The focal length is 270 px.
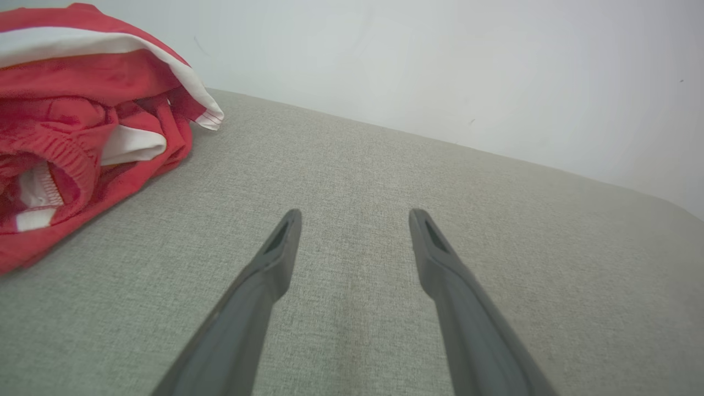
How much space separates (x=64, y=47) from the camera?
0.154m

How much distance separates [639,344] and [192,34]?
0.804m

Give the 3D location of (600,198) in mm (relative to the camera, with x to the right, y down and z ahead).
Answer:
(368, -18, 385)

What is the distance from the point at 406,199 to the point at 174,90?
253 mm

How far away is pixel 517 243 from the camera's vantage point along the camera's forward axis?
0.852ft

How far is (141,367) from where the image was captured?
136 millimetres

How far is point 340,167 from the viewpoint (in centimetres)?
29.3

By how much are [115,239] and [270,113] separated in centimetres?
25.5

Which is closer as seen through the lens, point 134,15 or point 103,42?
point 103,42

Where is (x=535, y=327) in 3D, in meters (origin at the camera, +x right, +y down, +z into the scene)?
(0.138, 0.089, 0.198)

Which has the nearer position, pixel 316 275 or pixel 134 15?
pixel 316 275

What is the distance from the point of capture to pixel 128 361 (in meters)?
0.137

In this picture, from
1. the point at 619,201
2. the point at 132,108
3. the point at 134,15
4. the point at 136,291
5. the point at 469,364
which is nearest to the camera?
the point at 469,364

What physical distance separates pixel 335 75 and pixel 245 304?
0.587 m

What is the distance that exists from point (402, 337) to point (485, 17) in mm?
588

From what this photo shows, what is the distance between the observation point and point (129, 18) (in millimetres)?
510

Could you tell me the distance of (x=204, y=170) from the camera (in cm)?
24.5

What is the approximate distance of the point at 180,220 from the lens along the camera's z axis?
0.200m

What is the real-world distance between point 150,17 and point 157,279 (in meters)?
0.623

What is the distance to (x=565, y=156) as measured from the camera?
639mm

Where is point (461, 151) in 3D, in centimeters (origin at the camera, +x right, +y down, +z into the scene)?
(17.2, -9.4, 42.3)

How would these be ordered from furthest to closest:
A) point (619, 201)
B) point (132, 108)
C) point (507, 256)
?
point (619, 201)
point (507, 256)
point (132, 108)

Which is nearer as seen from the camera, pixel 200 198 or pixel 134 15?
pixel 200 198
